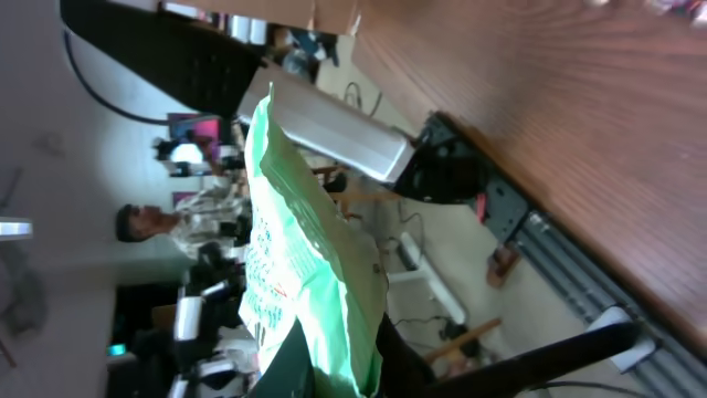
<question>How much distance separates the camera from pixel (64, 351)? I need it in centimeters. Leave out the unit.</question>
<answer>274.9</answer>
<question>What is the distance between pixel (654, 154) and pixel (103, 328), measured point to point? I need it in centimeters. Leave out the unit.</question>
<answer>374.0</answer>
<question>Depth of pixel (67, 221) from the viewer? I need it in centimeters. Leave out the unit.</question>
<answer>293.4</answer>
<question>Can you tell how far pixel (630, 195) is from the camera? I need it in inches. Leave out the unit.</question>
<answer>13.8</answer>
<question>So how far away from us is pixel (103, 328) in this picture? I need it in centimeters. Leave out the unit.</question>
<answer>299.1</answer>
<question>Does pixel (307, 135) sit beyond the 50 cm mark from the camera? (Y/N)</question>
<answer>N</answer>
